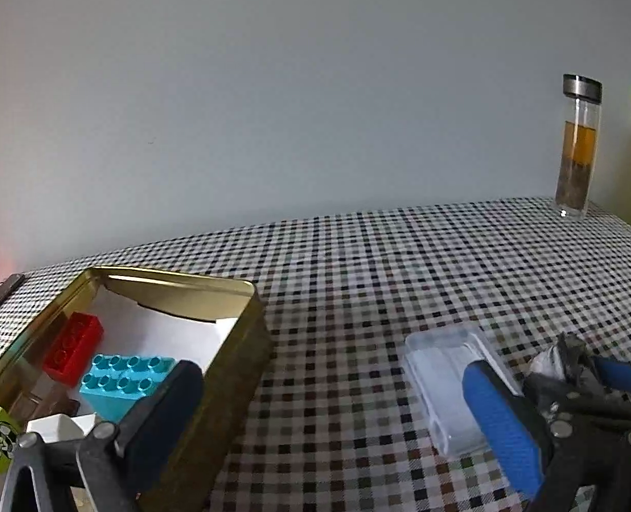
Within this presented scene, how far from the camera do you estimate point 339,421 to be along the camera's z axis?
0.159 meters

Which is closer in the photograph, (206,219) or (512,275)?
(512,275)

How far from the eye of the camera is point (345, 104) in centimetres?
34.6

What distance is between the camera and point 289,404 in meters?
0.173

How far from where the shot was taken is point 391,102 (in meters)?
0.346

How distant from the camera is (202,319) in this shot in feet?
0.763

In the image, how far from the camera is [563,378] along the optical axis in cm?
12.1

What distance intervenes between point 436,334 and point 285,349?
10.3cm

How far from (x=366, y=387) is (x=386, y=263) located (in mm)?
142

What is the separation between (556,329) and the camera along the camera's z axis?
187mm

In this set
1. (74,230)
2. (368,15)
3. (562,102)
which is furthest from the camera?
(74,230)

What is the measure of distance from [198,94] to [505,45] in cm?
40.7

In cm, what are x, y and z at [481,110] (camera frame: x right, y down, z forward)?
(22.0, -20.0, 34.7)

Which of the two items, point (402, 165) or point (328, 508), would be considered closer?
point (328, 508)

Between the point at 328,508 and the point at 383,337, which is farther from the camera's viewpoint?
the point at 383,337

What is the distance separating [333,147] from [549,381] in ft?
1.104

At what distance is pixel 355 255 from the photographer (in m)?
0.314

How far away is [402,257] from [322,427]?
0.191m

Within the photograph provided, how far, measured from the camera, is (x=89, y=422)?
12.4 cm

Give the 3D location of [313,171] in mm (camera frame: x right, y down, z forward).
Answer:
(-3, -107, 388)

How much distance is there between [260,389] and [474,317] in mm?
164

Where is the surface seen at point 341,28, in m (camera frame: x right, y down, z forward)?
(0.026, -0.267, 0.297)

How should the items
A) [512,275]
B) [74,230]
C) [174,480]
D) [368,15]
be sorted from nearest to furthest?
[174,480]
[512,275]
[368,15]
[74,230]
